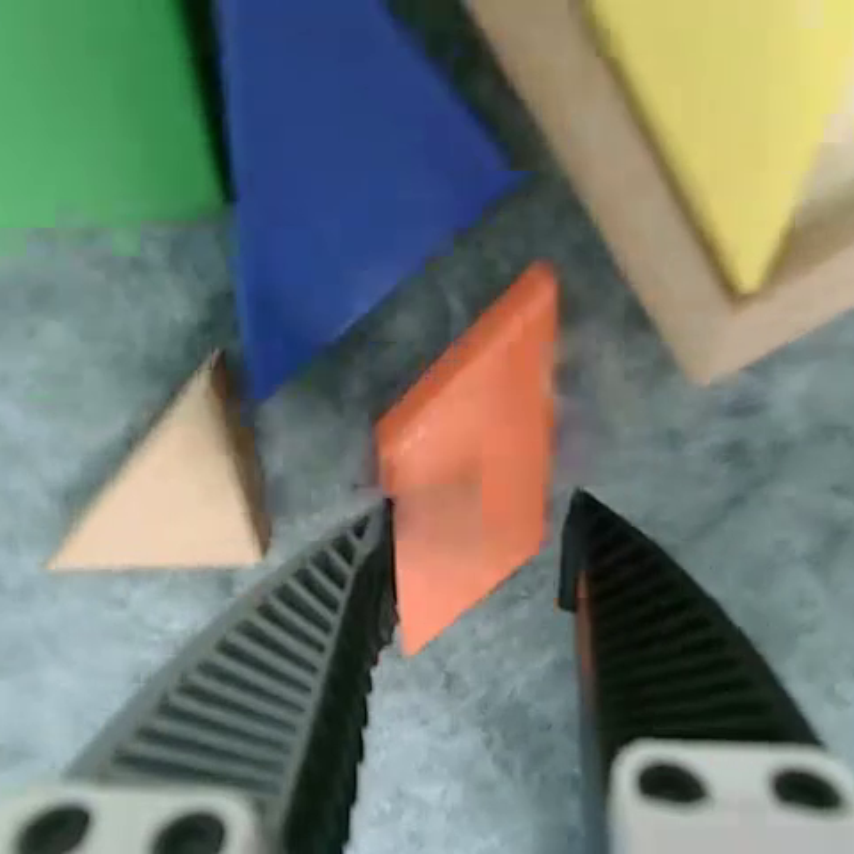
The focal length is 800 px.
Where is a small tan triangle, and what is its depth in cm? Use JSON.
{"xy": [182, 491], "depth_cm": 11.3}
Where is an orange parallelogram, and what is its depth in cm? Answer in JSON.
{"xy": [474, 427], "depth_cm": 11.6}
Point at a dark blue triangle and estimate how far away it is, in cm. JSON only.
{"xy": [338, 180], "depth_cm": 9.3}
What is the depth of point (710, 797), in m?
0.07
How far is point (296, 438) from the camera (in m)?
0.12
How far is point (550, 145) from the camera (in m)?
0.10
